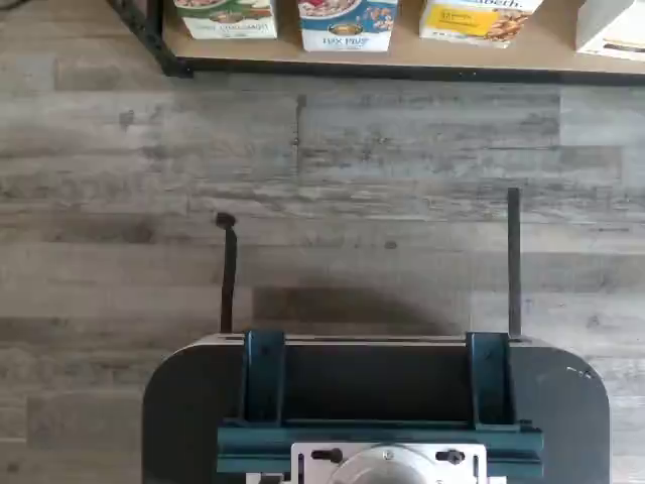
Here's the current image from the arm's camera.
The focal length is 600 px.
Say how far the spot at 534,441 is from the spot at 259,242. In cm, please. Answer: 54.2 centimetres.
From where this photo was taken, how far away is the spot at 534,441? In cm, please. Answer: 59.8 centimetres.
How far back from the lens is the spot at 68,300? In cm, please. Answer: 99.8 centimetres.
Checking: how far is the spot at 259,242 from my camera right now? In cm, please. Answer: 99.0 centimetres.
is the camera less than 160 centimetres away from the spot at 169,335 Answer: Yes.
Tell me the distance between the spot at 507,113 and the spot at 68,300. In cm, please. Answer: 77.5 centimetres.
